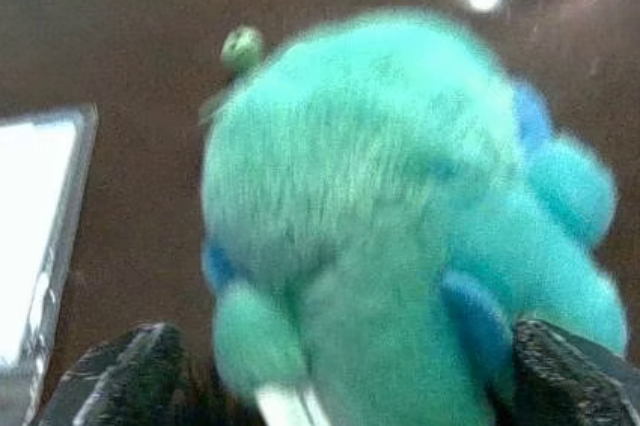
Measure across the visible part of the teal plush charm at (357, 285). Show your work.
Real size ≈ 8.1 cm
Edge pixels: (241, 397), (545, 107)
Size in the image = √((545 - 241)² + (397 - 107)²) = 420 px
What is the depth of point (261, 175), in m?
0.11
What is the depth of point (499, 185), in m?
0.10
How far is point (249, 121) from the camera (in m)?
0.11
